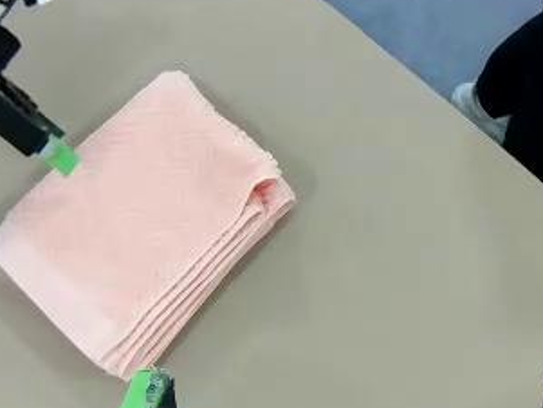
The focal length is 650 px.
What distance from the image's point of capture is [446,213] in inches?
26.58

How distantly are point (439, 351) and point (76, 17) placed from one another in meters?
0.557

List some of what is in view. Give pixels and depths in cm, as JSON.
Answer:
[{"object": "towel", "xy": [145, 244], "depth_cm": 61.1}]

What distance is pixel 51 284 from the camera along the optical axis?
60.0cm

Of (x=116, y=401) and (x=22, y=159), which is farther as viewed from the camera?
(x=22, y=159)

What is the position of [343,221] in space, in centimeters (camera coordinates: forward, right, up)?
(67.2, 7.4, -1.8)

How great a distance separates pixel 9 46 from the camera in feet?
1.732

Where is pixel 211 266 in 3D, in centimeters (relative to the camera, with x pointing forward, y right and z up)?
(61.5, -5.7, -5.9)

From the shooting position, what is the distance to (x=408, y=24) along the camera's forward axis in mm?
1731

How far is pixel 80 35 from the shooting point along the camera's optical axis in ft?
2.389

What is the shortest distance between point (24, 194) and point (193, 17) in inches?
10.87

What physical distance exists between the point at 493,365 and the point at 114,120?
46.2 centimetres

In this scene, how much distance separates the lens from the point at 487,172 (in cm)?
68.8

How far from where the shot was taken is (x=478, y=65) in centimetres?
170.0

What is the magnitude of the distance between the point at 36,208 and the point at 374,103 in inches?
14.72

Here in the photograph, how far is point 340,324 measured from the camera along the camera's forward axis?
645 mm

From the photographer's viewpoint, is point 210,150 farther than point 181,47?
No
